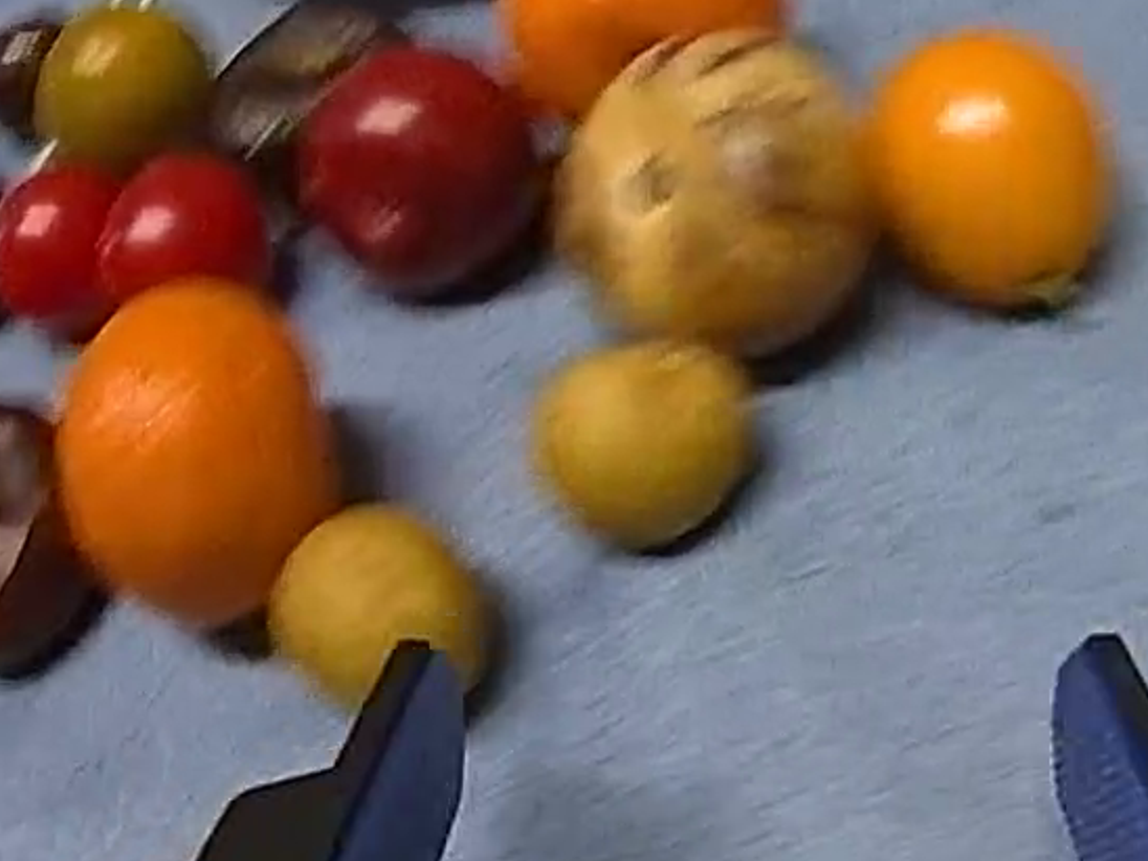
- Suppose the camera were aimed squarely at the yellow fruit near x=648, y=434. Which way, left or right, should it pan to center the orange fruit near x=193, y=424?
Options: right | left
- left
- Suppose a robot must pull the orange fruit near x=193, y=424, not push it, so it ends up further off-centre in the image. Which side of the orange fruit near x=193, y=424 should the gripper hold, left or right?
Options: left | right
- left
